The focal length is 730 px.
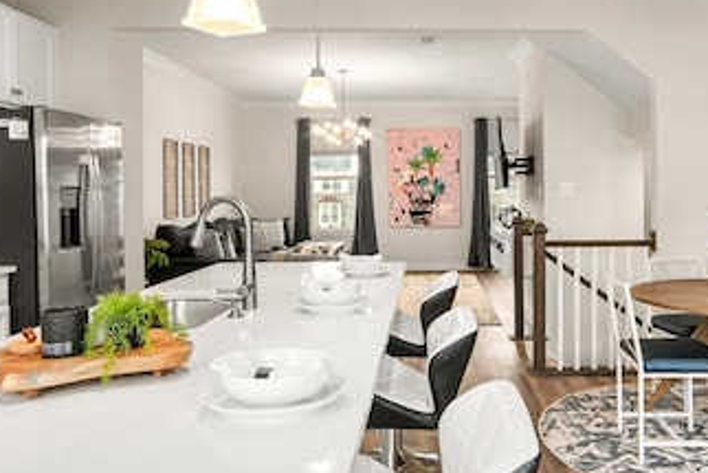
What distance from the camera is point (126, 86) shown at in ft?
17.0

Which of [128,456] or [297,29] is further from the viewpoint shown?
[297,29]

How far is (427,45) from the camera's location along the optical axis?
275 inches

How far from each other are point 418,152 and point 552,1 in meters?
6.73

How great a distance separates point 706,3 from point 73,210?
4235 mm

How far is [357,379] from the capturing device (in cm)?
156

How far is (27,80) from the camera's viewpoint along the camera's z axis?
4.62 metres

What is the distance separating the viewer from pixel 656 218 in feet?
15.8

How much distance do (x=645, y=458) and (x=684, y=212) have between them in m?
2.06

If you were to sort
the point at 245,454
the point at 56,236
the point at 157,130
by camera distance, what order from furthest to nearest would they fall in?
the point at 157,130
the point at 56,236
the point at 245,454

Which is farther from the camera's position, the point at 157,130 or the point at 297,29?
the point at 157,130

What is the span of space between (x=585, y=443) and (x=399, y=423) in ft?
5.89

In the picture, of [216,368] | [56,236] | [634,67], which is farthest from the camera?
[634,67]

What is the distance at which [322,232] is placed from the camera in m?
11.6

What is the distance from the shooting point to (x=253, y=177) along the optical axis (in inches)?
453

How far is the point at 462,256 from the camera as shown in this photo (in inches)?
457

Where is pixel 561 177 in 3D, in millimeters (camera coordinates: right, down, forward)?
(1822, -519, 6166)

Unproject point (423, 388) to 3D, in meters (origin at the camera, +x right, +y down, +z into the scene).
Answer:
(0.24, 0.51, 2.47)

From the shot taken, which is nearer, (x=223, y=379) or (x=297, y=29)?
(x=223, y=379)

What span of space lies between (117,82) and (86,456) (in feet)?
14.0

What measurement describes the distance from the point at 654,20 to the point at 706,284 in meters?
1.96

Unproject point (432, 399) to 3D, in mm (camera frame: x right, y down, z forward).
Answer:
(253, 509, 2305)

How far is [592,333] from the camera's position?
5019 mm
